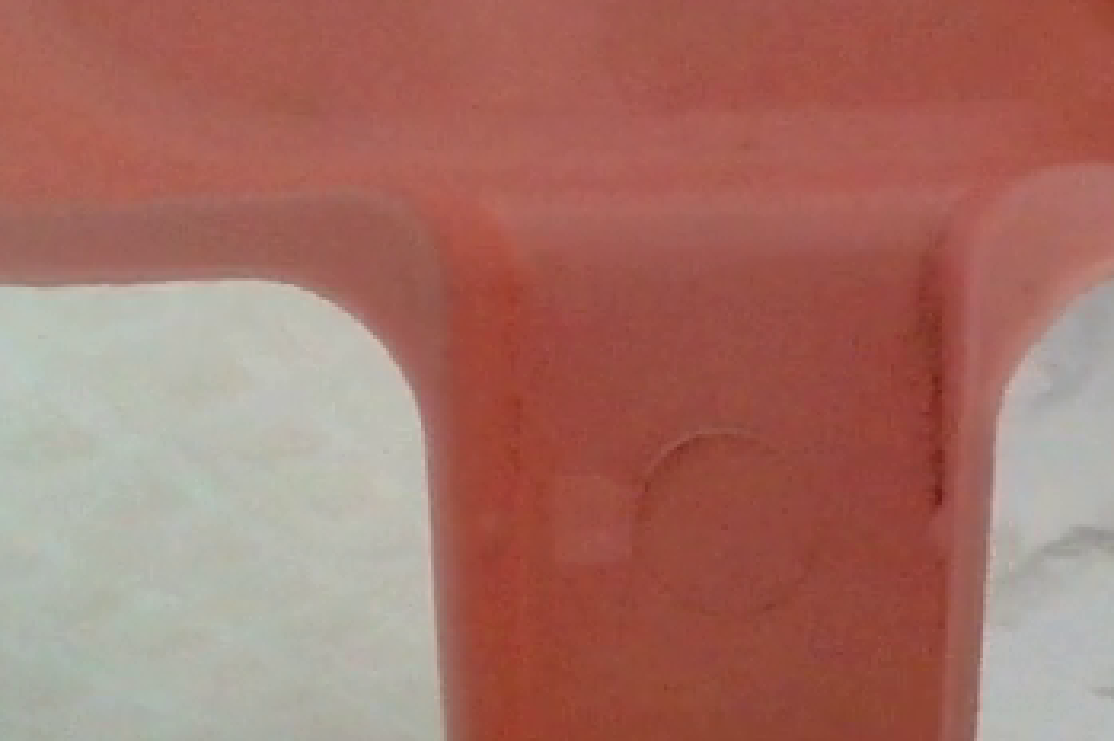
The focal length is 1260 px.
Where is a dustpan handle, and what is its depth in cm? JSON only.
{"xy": [710, 451], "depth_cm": 6.3}
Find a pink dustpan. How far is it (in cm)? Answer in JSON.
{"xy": [675, 4], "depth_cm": 9.5}
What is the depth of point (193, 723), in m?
0.541
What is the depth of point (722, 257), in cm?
6.2
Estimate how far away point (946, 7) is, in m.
0.095
